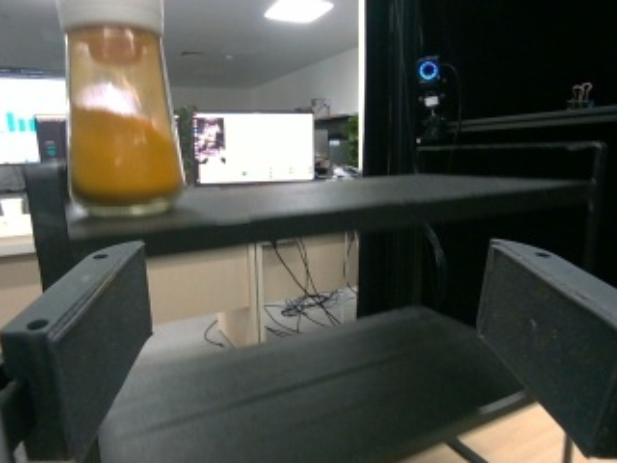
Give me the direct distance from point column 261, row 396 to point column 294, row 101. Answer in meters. I'd say 4.40 meters.
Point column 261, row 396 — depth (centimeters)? It's 30 centimeters away.
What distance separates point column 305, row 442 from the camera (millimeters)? 252 millimeters or so.
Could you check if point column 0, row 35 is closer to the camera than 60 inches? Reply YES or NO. NO
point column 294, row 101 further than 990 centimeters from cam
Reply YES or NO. NO
